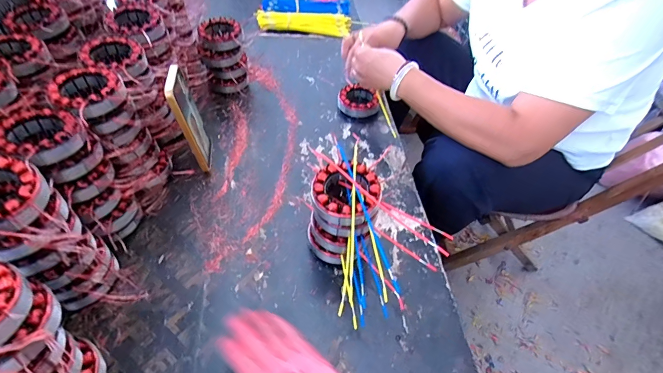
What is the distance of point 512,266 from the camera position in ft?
3.74

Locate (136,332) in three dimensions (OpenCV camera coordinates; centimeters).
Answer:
(-23.7, 17.8, 43.4)

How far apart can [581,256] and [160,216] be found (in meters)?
1.27

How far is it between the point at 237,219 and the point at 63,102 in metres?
0.27

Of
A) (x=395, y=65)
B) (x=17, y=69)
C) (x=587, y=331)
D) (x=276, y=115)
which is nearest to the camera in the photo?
(x=17, y=69)

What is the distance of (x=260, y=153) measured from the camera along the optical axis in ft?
2.15

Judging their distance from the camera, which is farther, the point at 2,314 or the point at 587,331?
the point at 587,331

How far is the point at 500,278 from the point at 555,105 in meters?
0.73

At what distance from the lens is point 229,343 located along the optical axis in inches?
15.10

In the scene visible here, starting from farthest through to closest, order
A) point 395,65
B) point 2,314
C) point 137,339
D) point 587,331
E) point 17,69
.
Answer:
point 587,331
point 395,65
point 17,69
point 137,339
point 2,314

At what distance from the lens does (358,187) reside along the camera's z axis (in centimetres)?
43.3

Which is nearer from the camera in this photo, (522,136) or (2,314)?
(2,314)

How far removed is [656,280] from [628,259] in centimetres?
9.1

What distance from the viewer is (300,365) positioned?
379mm

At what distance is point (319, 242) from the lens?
49.1 centimetres

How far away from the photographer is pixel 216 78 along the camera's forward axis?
73.8 cm

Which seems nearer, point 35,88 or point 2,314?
point 2,314

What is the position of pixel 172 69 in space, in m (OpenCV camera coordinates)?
(-0.234, -0.173, 0.527)

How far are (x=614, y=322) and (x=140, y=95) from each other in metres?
1.35

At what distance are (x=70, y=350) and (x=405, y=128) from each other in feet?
4.27

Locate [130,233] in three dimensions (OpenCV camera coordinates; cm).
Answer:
(-29.5, 6.9, 52.4)

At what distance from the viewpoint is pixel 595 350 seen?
998 millimetres

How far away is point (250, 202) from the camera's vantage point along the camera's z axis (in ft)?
1.91
